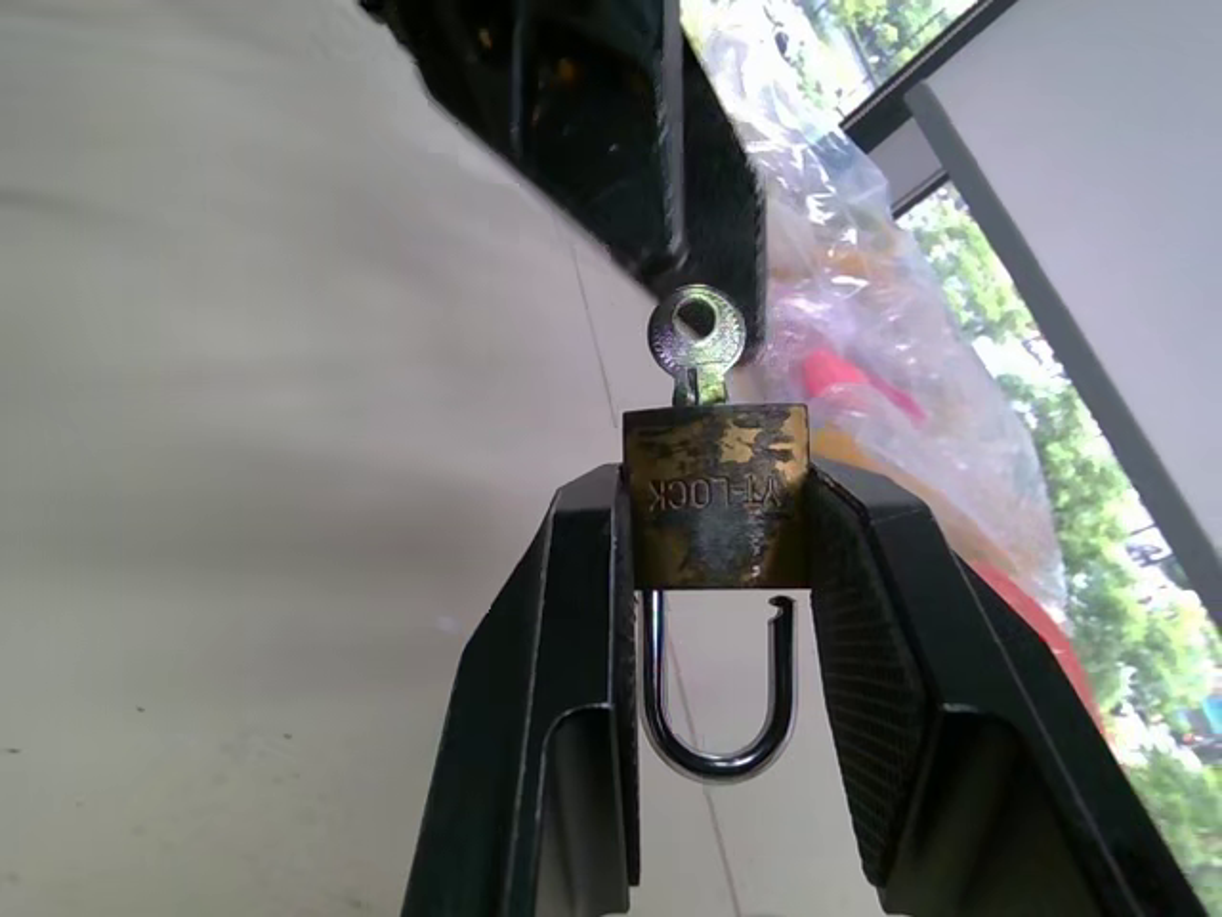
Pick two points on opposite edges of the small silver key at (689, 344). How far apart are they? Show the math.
Real size ≈ 1.2 cm
Opposite edges: (650, 344), (743, 344)
Size in the image = 743 − 650 = 93 px
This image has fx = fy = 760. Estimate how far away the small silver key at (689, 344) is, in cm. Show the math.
Distance from the camera = focal length × real size ÷ size in the image = 760 × 1.2 ÷ 93 = 9.8 cm
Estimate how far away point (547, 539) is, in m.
0.076
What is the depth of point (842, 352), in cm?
45.5
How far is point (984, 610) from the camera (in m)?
0.065
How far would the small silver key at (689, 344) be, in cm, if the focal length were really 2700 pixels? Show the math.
Distance from the camera = focal length × real size ÷ size in the image = 2700 × 1.2 ÷ 93 = 34.8 cm
